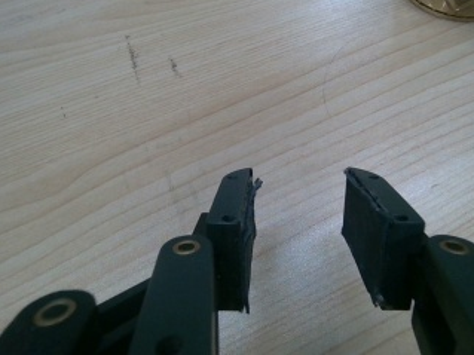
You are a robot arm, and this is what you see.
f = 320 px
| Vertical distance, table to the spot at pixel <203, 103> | 0 mm |
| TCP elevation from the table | 24 mm |
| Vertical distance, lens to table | 128 mm |
